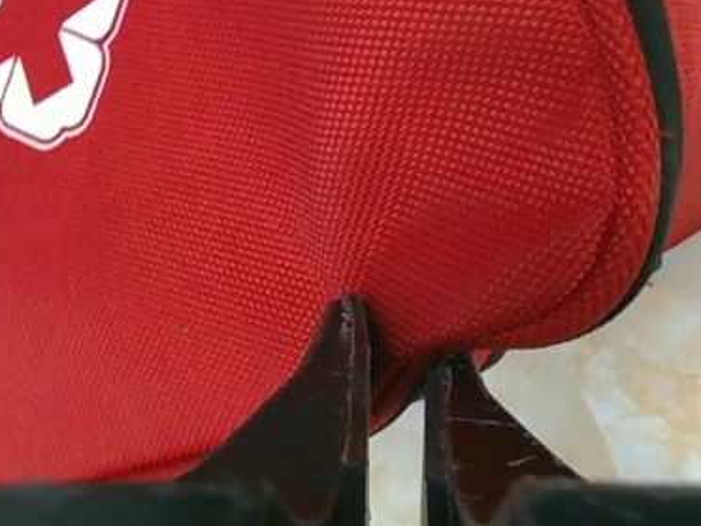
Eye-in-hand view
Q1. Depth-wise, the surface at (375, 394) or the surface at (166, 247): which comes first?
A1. the surface at (375, 394)

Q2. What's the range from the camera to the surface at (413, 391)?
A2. around 10.5 centimeters

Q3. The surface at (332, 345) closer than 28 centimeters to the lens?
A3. yes

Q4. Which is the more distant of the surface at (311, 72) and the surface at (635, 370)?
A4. the surface at (635, 370)

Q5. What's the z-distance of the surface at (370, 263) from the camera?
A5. around 12.8 centimeters

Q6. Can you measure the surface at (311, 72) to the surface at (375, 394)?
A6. around 5.3 centimeters

